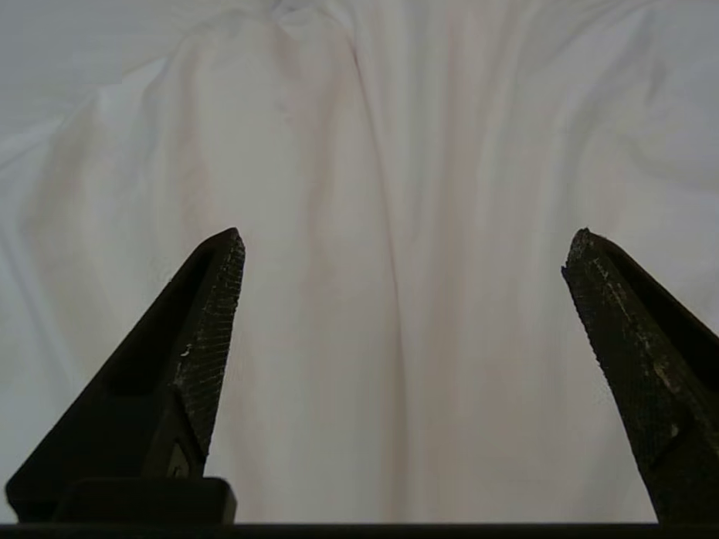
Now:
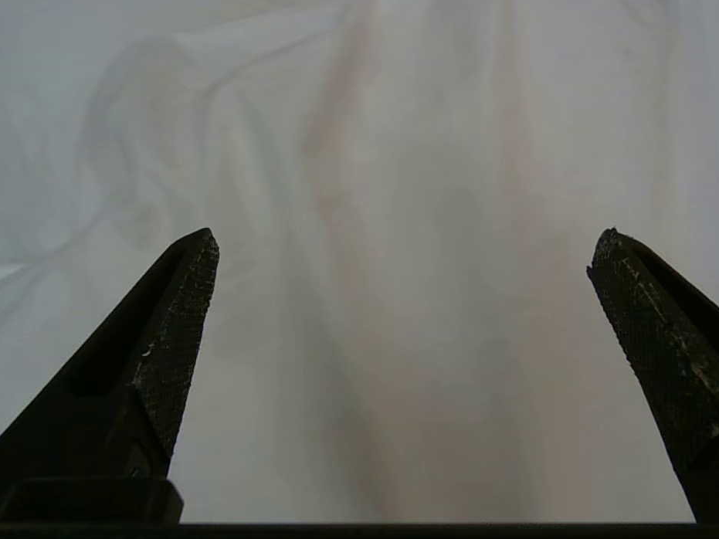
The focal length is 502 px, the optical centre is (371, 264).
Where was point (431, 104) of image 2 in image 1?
[179, 170]
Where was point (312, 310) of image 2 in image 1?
[93, 337]
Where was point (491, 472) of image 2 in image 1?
[236, 424]
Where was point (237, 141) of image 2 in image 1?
[28, 226]
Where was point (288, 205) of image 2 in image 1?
[68, 265]
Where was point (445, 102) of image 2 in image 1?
[190, 167]
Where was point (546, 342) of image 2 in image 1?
[263, 325]
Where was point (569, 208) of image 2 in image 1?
[277, 227]
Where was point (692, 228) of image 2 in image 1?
[370, 225]
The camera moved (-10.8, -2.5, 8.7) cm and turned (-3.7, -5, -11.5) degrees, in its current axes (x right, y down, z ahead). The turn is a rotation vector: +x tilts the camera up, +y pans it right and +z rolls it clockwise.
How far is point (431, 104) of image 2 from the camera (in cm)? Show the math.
In image 1: (179, 170)
Lens distortion: small
Corrected for the turn = (179, 170) rotated by (3.7, 5, 11.5) degrees = (250, 107)
Shift in x = 250 − 431 = -181 px
Pixels from centre = 250 − 371 = -121 px
Depth = (focal length × move right − pixels from centre × move ahead) / shift = (502 × (-10.8) − (-121) × 8.7) / (-181) = (-5421.6 − (-1052.7)) / (-181) = -4368.9 / (-181) = 24.1 cm
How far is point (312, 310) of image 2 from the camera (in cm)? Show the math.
In image 1: (93, 337)
Lens distortion: small
Corrected for the turn = (93, 337) rotated by (3.7, 5, 11.5) degrees = (143, 252)
Shift in x = 143 − 312 = -169 px
Pixels from centre = 143 − 371 = -228 px
Depth = (focal length × move right − pixels from centre × move ahead) / shift = (502 × (-10.8) − (-228) × 8.7) / (-169) = (-5421.6 − (-1983.6)) / (-169) = -3438 / (-169) = 20.3 cm
